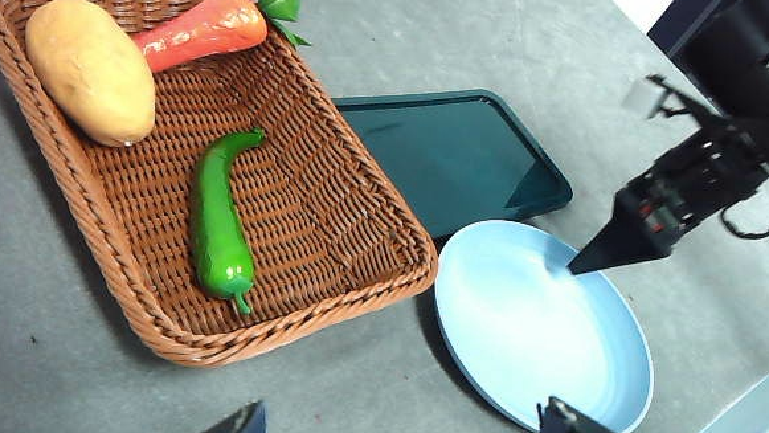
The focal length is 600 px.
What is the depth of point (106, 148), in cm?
38.8
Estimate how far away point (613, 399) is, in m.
0.48
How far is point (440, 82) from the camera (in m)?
0.64
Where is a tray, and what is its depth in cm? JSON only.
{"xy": [458, 154], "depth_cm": 57.9}
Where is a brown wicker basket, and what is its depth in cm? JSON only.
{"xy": [338, 242], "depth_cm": 42.7}
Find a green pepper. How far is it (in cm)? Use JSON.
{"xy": [220, 249], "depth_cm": 34.9}
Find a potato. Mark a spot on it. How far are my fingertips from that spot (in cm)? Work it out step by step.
Where the fingertips would meet: pixel (405, 418), depth: about 13.3 cm
Potato: pixel (91, 68), depth: about 34.5 cm
Forward = object depth - fingertip depth = 34.5 - 13.3 = 21.2 cm
Right of the fingertips: about -17.9 cm
Down from the fingertips: about -15.8 cm
Total distance = sqrt(forward^2 + right^2 + down^2) = sqrt(21.2^2 + (-17.9)^2 + (-15.8)^2) = 31.9 cm
